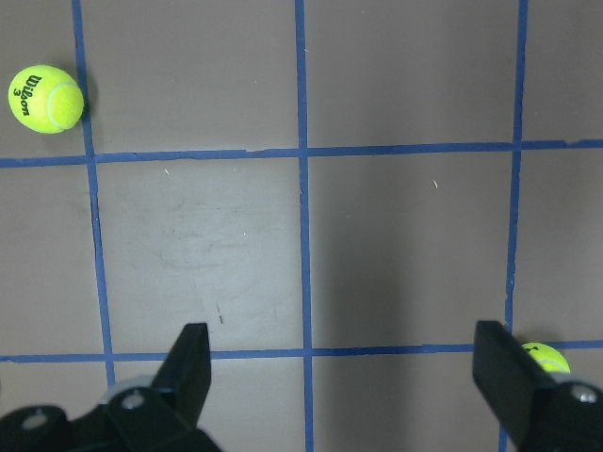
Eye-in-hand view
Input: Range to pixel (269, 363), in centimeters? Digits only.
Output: 52.8
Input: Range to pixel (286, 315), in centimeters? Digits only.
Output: 51.9
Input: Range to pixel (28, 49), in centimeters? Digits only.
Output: 47.4
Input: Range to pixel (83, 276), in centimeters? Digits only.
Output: 51.1
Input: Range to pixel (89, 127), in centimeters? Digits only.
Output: 48.6
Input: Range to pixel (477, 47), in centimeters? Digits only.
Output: 47.6
